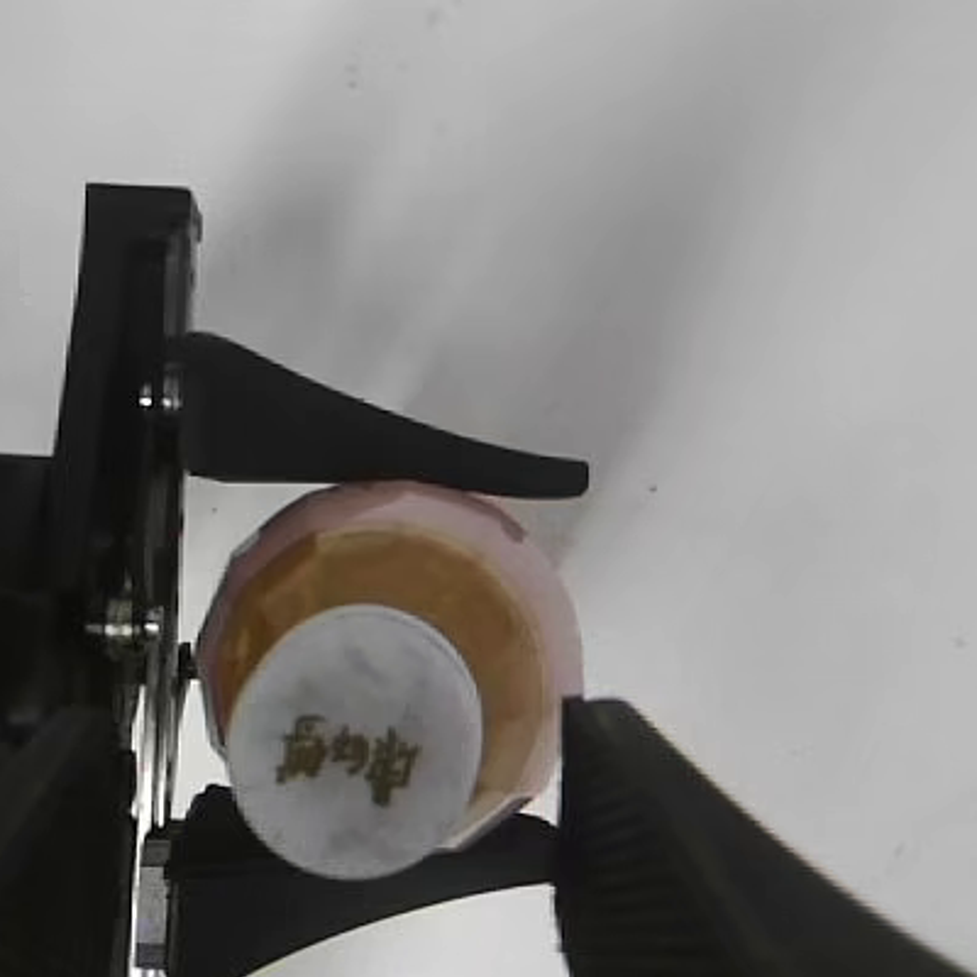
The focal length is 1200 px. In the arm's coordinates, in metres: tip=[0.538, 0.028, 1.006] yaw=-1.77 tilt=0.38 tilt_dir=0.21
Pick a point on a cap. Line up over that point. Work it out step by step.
Cap: at (357, 753)
Spot straight below the gripper: (352, 763)
Offset right in the image ≈ 0.001 m
Offset up in the image ≈ 0.001 m
Image right, in the arm's axes = (cos(yaw), sin(yaw)) = (cos(-1.77), sin(-1.77)) = (-0.198, -0.980)
Image up, in the arm's axes = (-sin(yaw), cos(yaw)) = (0.980, -0.198)
Move = offset right · image right + offset up · image up = 0.001 · (-0.198, -0.980) + 0.001 · (0.980, -0.198) = (0.001, -0.001) m
Goal = tip + move = (0.538, 0.028) + (0.001, -0.001) = (0.539, 0.027) m
Distance to move = √(0.001² + (-0.001)²) = 0.001 m
Lined up to begin with (within 0.02 m)? 0.001 < 0.02, so yes
